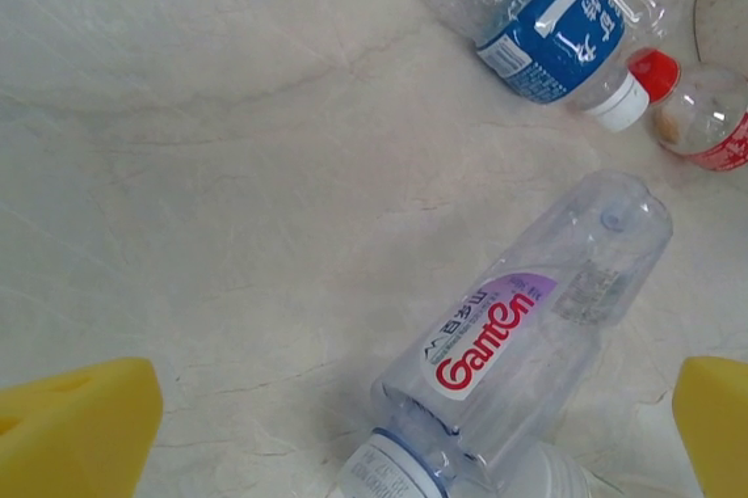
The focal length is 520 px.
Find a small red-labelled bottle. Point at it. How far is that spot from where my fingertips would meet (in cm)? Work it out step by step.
Where the fingertips would meet: at (416, 385), depth ≈ 9.3 cm
Small red-labelled bottle: at (713, 115), depth ≈ 30.6 cm
Forward = object depth − fingertip depth = 30.6 − 9.3 = 21.3 cm
Right of the fingertips ≈ 17.9 cm
Down from the fingertips ≈ -8.0 cm
Straight-line distance = √(forward² + right² + down²) = √(21.3² + 17.9² + (-8.0)²) = 28.9 cm
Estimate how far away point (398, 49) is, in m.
0.251
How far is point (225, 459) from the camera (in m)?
0.166
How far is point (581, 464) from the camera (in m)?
0.242
